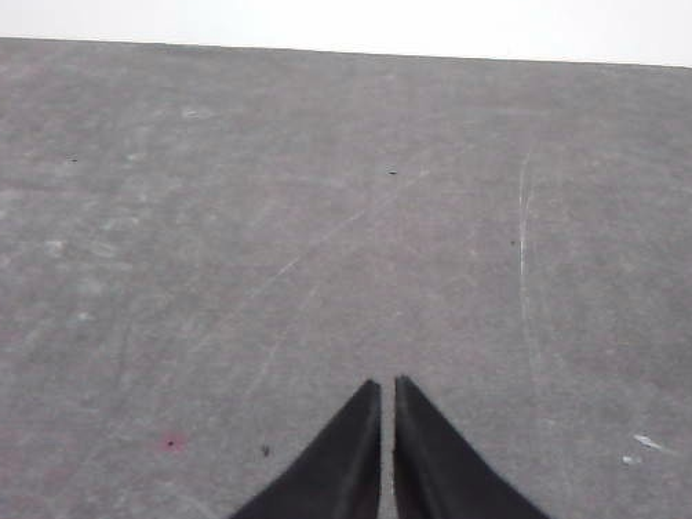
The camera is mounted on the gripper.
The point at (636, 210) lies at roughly 41 cm from the camera.
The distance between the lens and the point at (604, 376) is 29 cm.
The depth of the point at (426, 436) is 10 cm.
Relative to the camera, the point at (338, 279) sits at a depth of 34 cm.
